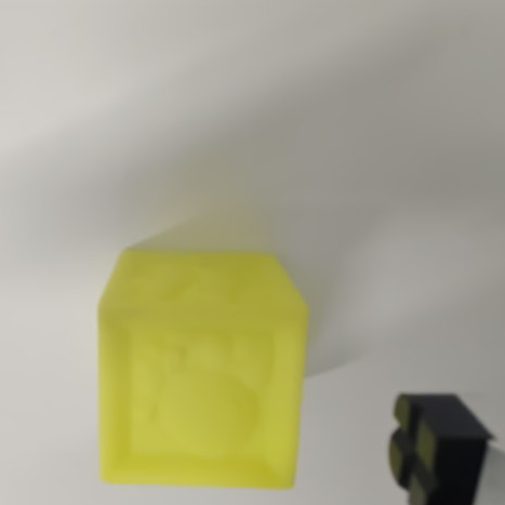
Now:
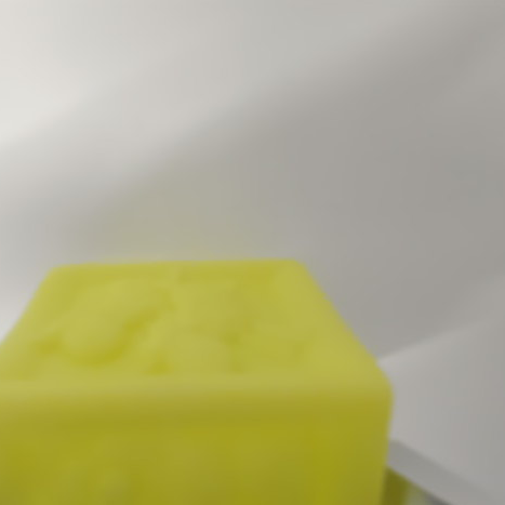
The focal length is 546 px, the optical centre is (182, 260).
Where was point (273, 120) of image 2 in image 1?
[273, 172]
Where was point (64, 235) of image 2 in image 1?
[111, 251]
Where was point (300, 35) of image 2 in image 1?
[295, 112]
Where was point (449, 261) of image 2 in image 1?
[403, 282]
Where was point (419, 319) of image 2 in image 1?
[379, 326]
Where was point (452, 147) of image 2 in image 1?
[407, 198]
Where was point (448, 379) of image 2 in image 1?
[401, 373]
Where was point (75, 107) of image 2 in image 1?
[126, 157]
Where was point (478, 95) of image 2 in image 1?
[427, 161]
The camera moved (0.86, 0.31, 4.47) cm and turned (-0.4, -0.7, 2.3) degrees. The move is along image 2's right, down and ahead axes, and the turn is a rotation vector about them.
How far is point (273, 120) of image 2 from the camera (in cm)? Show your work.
Match in image 1: (273, 172)
Lens distortion: small
Corrected for the turn = (273, 172) rotated by (0.4, 0.7, -2.3) degrees = (276, 164)
Shift in y = 164 - 120 = 44 px
Pixels from centre = 164 - 260 = -96 px
Depth = (focal length * move down - pixels from centre * move ahead) / shift = (546 * 0.31 - (-96) * 4.47) / 44 = (169.26 - (-429.12)) / 44 = 598.38 / 44 = 13.6 cm
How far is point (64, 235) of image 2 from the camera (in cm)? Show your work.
Match in image 1: (111, 251)
Lens distortion: small
Corrected for the turn = (111, 251) rotated by (0.4, 0.7, -2.3) degrees = (117, 250)
Shift in x = 117 - 64 = 53 px
Pixels from centre = 117 - 182 = -65 px
Depth = (focal length * move right - pixels from centre * move ahead) / shift = (546 * 0.86 - (-65) * 4.47) / 53 = (469.56 - (-290.55)) / 53 = 760.11 / 53 = 14.3 cm
